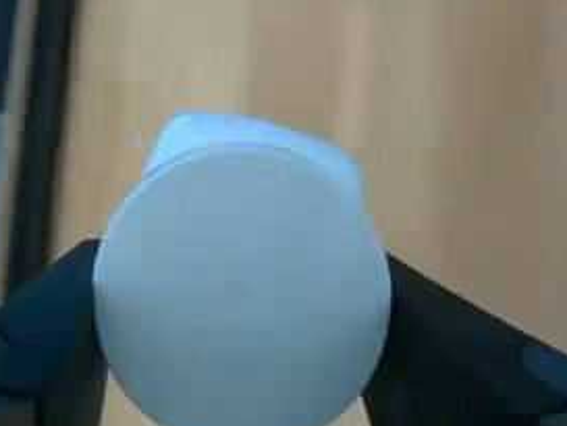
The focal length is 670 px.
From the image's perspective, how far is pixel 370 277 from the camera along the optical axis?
0.292 ft

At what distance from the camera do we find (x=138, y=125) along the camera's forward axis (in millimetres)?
349

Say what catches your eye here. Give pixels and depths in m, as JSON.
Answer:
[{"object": "white cap", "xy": [237, 291], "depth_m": 0.089}]

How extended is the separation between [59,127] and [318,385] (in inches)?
11.67

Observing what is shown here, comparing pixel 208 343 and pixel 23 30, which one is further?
pixel 23 30

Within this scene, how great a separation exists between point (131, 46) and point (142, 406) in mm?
293

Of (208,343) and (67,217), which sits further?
(67,217)

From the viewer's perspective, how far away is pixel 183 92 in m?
0.346

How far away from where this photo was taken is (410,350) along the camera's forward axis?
0.271 feet

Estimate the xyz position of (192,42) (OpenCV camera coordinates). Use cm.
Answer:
(-4.9, -9.0, 34.7)

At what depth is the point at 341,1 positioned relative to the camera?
338mm

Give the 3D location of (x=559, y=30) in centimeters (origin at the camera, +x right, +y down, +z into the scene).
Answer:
(12.5, -8.5, 32.6)

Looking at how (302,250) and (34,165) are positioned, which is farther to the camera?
(34,165)

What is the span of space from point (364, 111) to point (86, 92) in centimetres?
14.8

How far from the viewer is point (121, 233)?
86 mm

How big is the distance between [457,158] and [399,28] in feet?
0.227

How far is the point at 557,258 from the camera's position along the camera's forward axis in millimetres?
323

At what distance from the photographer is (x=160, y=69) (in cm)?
34.8
